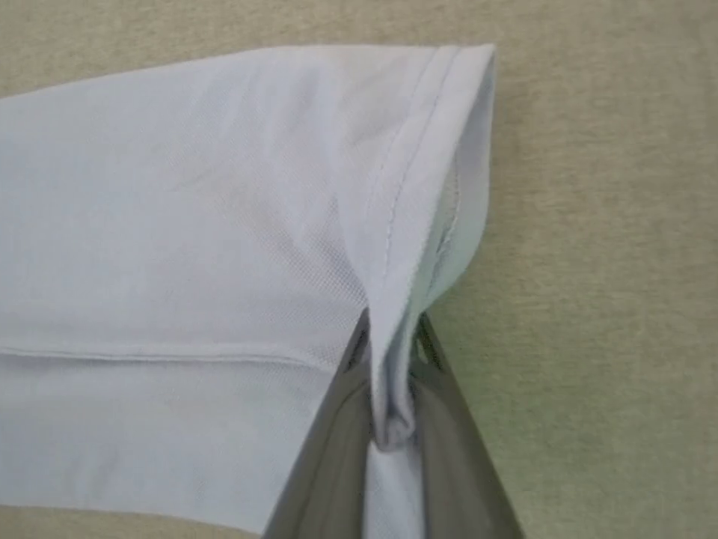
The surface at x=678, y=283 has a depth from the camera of 11 cm.
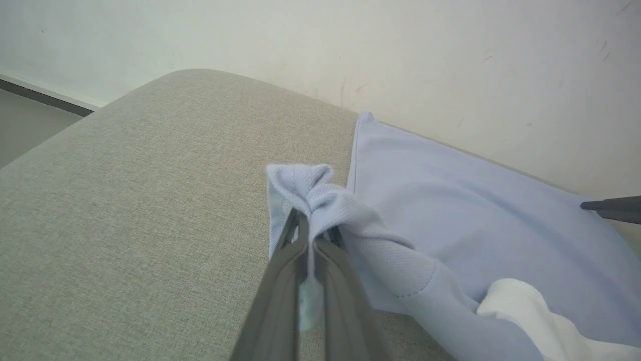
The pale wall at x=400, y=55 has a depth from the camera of 48 cm.
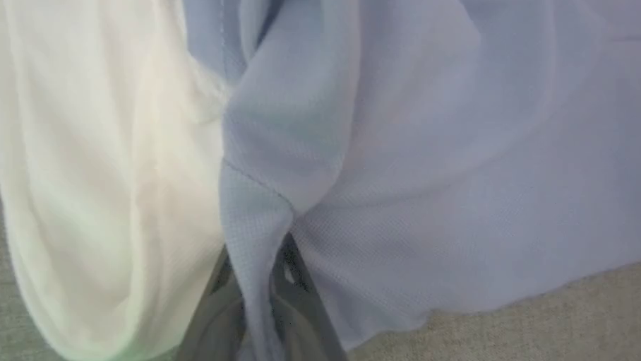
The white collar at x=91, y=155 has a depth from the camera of 9 cm.
